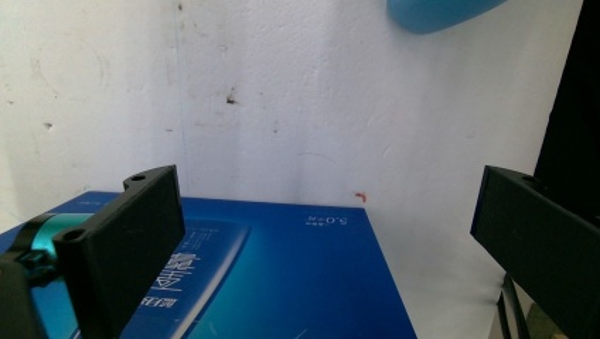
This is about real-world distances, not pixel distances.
**Measure how far the spot at (224, 23) and the spot at (578, 304) are from each other.**
24.5 cm

**Compare the depth of the spot at (224, 23) and the spot at (447, 182); which is closer to the camera?**
the spot at (224, 23)

**Between the spot at (258, 150) and the spot at (578, 304), which is further from where the shot was taken?**
the spot at (258, 150)

**Give me the depth of the spot at (166, 133).**
25.4 cm

**How far does the spot at (258, 150) sit from the spot at (166, 133)?**
7.7 cm

**Can you tell how far the spot at (272, 117) is from the camera?**
24.9 cm

